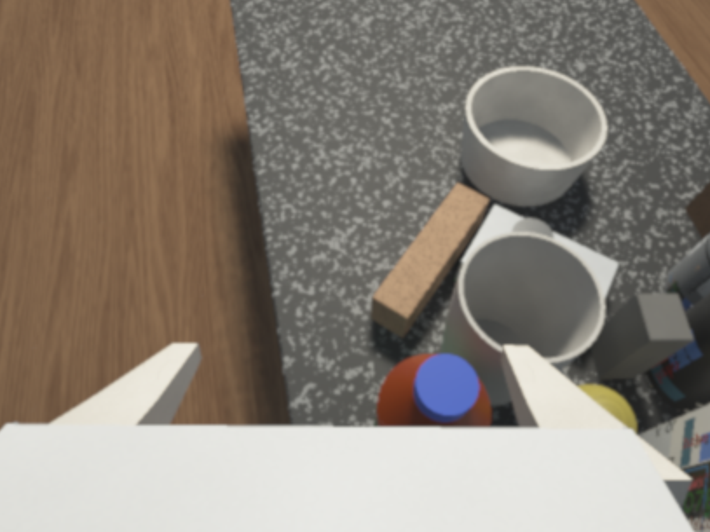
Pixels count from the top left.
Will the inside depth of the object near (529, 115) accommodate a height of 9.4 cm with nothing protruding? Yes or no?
No.
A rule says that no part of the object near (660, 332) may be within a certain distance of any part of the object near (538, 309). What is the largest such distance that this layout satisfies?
~4.4 cm.
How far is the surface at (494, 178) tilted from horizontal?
~83 degrees.
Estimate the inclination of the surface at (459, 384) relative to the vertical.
~90 degrees.
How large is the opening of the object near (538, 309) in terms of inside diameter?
~8.2 cm.
